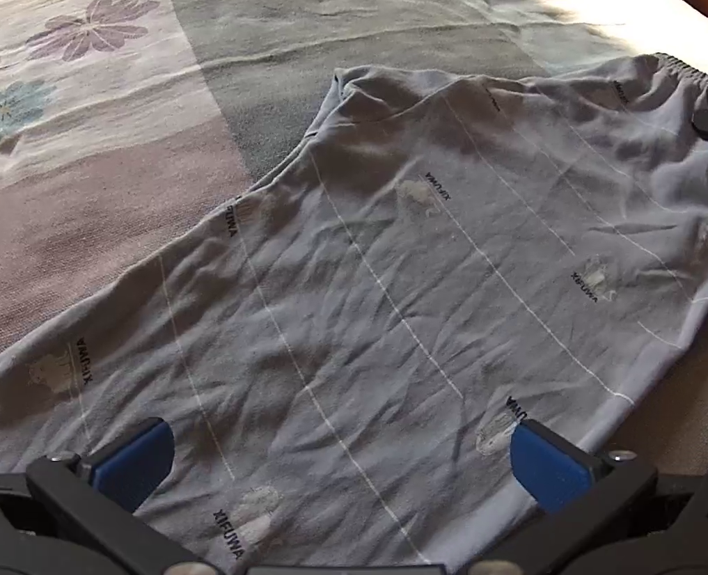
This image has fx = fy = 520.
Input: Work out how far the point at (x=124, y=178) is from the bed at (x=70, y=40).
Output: Roughly 17.8 centimetres.
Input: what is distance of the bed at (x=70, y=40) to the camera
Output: Roughly 31.9 centimetres.
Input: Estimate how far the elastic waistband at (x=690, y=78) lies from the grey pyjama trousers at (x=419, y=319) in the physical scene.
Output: Roughly 29.8 centimetres.
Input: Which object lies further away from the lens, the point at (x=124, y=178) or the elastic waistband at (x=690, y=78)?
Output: The elastic waistband at (x=690, y=78).
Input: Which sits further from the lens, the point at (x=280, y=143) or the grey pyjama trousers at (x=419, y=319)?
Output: The point at (x=280, y=143).
